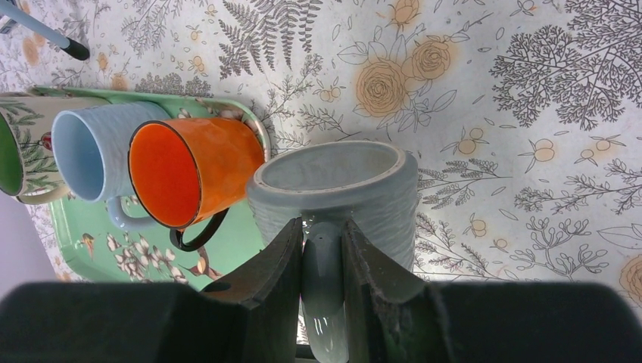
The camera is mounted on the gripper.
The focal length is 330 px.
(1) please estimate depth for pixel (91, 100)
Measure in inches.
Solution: 16 in
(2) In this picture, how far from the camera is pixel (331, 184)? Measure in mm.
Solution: 195 mm
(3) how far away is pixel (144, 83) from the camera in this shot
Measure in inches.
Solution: 15 in
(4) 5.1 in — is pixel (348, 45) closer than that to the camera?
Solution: no
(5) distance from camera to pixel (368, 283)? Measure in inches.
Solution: 3 in
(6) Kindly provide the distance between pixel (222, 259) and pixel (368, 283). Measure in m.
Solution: 0.34 m
